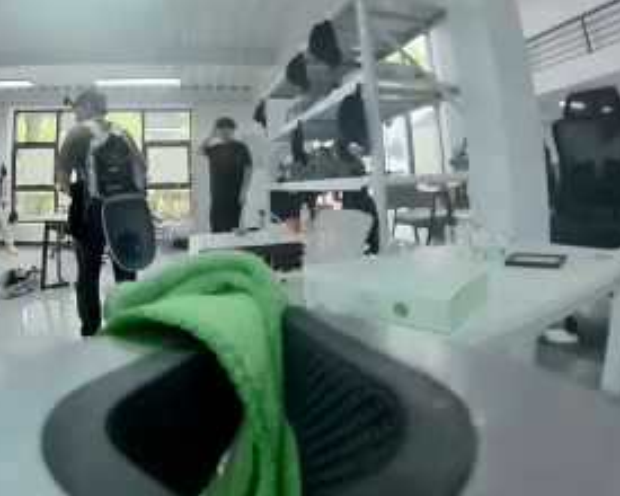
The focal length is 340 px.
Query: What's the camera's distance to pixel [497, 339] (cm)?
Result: ~54.9 cm
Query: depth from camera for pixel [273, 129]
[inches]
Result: ~109.1 in
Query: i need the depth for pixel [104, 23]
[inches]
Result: ~102.5 in
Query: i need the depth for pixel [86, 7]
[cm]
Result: ~226.6 cm
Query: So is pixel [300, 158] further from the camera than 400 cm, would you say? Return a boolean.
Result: false
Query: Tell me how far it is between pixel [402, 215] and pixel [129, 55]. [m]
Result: ~3.644 m
